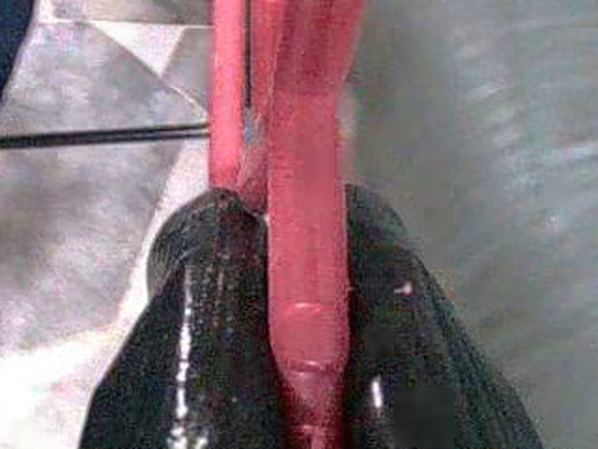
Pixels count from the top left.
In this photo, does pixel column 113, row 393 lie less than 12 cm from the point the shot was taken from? Yes.
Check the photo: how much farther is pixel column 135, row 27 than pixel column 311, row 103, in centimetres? 94.8 cm.
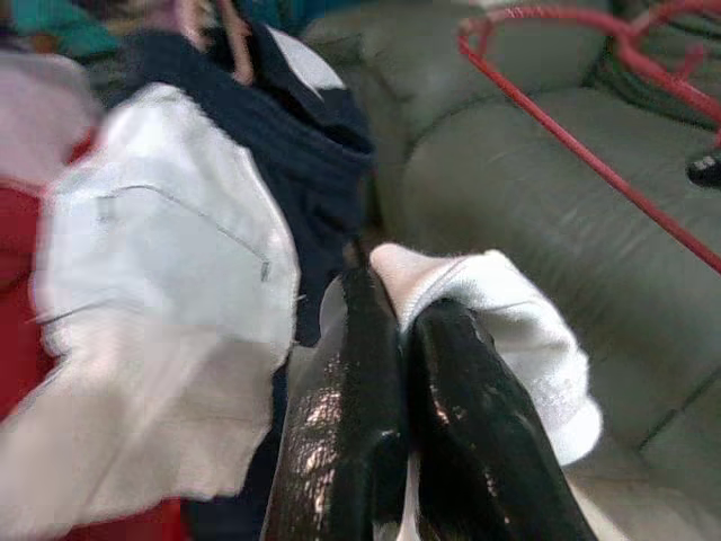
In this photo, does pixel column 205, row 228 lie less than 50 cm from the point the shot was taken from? Yes.
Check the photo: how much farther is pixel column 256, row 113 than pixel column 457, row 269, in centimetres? 17.5 cm.
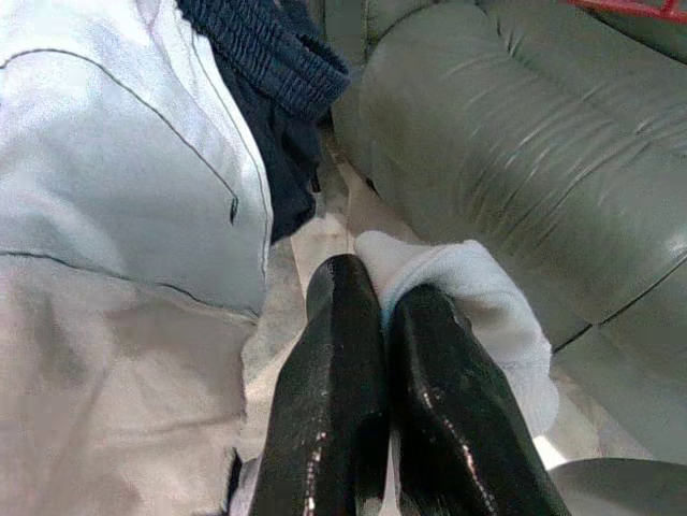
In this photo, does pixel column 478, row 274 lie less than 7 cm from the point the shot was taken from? No.
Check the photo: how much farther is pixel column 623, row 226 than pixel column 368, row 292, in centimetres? 45.8 cm.
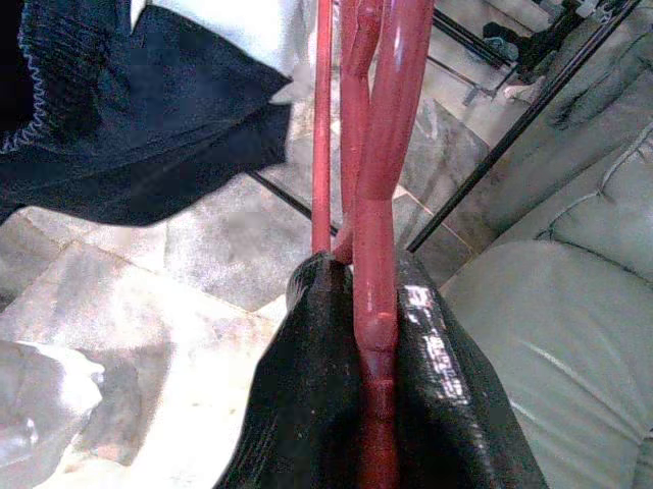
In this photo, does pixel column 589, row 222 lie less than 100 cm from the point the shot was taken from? Yes.
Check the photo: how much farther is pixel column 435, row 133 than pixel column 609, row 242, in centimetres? 62.8 cm.
